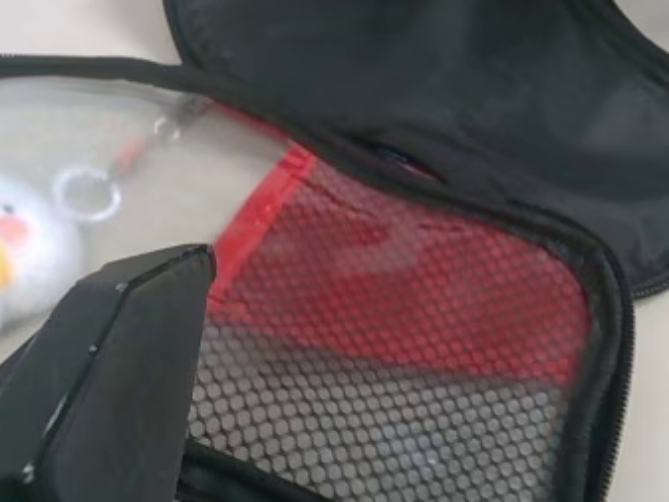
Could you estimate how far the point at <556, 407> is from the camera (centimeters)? I'd estimate 18.9 centimeters.
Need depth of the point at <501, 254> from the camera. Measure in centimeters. That's 22.5 centimeters.
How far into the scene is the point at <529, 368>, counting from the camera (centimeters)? Roughly 19.8 centimeters from the viewpoint.
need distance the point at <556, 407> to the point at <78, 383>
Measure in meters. I'd say 0.145 meters.
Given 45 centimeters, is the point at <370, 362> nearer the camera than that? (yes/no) yes
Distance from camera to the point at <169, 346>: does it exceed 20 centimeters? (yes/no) no
